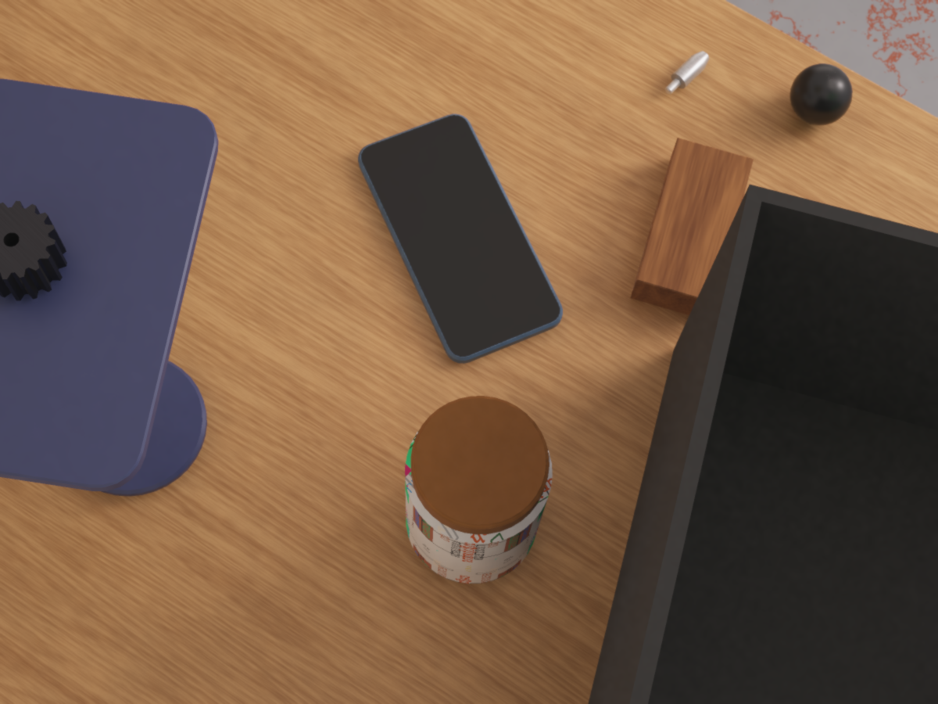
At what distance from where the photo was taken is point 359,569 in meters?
0.847

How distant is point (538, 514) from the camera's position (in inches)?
29.82

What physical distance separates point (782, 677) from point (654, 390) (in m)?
0.185

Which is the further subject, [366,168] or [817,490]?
[366,168]

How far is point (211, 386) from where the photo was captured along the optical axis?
88.4cm

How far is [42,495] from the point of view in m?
0.856

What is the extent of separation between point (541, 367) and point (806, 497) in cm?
17.6

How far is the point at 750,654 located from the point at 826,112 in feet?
1.142

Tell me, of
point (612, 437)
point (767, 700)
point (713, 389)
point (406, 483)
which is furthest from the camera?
point (612, 437)

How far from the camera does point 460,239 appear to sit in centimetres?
91.6

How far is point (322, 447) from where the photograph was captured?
0.873 meters

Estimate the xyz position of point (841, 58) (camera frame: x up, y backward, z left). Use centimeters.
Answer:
(41.8, -207.9, -53.0)

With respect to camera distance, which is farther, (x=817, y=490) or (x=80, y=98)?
(x=817, y=490)

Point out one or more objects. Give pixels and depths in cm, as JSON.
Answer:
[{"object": "jar", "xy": [476, 488], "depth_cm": 74.0}, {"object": "gear", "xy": [28, 251], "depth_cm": 64.1}]

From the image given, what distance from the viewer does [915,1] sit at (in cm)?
211.8

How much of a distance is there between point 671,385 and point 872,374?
0.378 ft

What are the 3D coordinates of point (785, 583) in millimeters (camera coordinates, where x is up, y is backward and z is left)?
(-134, -850, -185)

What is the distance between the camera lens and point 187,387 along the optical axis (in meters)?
0.875
